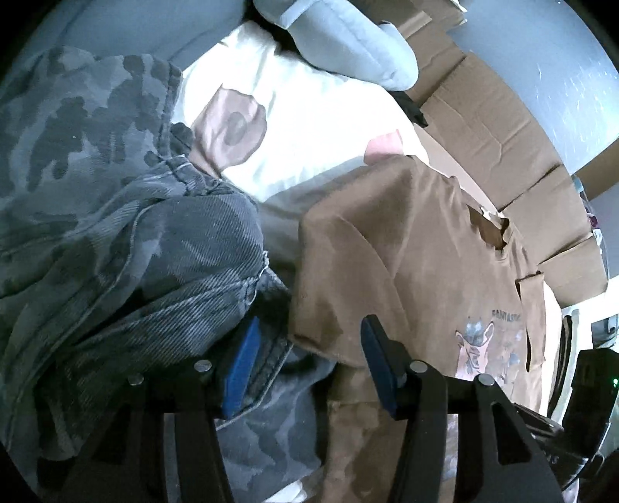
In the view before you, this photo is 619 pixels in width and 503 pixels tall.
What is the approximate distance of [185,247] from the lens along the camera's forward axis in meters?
0.100

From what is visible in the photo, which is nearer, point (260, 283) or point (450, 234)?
point (260, 283)

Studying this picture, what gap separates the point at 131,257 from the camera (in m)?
0.084

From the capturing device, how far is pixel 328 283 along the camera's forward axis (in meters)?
0.142

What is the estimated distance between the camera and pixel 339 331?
0.132 metres

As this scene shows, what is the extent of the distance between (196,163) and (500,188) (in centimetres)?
59.6

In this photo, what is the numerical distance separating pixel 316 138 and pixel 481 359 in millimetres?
334

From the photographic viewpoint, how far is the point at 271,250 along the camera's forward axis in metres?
0.191

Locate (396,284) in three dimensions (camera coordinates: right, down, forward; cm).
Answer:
(7.8, 2.2, 20.6)

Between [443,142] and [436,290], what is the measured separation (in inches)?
15.27

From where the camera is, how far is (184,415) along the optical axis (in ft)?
0.164

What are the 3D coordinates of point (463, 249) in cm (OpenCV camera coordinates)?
(21.1, -1.6, 28.0)

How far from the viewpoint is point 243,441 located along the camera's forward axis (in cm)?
12.0

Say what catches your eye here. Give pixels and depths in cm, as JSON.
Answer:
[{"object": "crumpled grey camouflage garment", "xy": [115, 231], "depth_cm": 7.9}]

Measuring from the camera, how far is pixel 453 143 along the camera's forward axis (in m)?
0.414

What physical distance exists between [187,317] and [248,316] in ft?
0.106

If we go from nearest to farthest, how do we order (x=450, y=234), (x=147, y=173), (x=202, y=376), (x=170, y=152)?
(x=202, y=376) → (x=147, y=173) → (x=170, y=152) → (x=450, y=234)

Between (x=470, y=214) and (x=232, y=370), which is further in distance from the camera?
(x=470, y=214)
